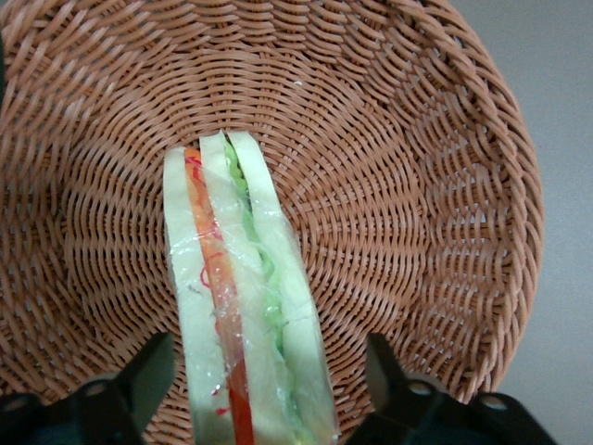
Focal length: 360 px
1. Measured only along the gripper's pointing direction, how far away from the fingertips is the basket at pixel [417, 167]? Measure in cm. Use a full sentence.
Moving straight along its axis, the tool tip reaches the level of the basket at pixel [417, 167] after 5.7 cm.
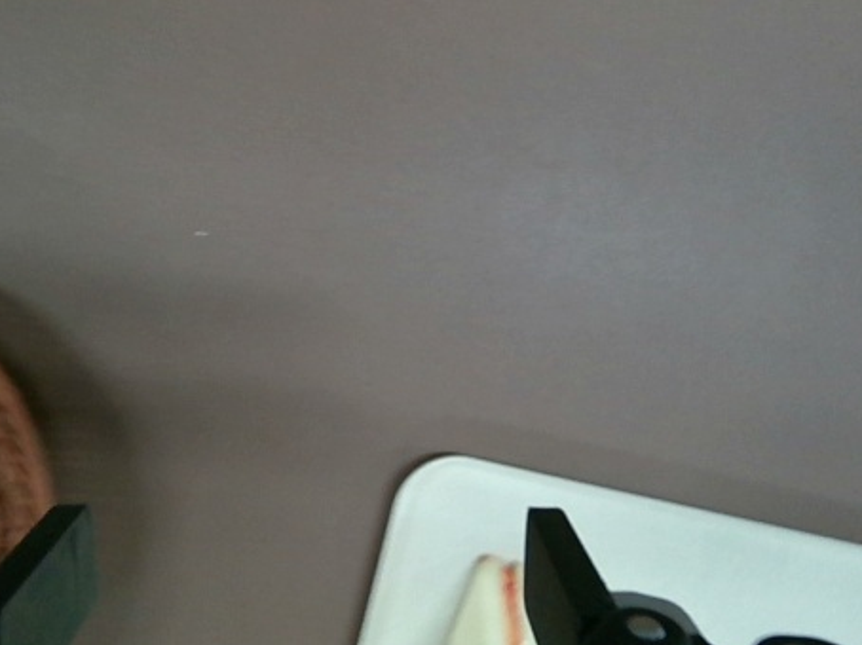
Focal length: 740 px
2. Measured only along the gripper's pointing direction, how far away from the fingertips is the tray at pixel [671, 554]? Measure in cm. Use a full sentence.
Moving straight along its axis, the tool tip reaches the level of the tray at pixel [671, 554] after 23.6 cm.
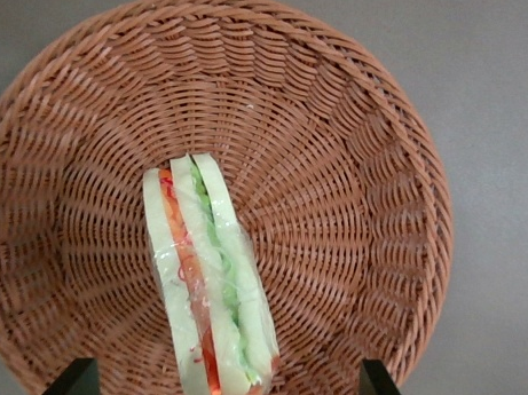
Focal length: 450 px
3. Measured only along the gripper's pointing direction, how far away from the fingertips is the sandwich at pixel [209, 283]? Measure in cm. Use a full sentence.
Moving straight along its axis, the tool tip reaches the level of the sandwich at pixel [209, 283] after 6.6 cm.
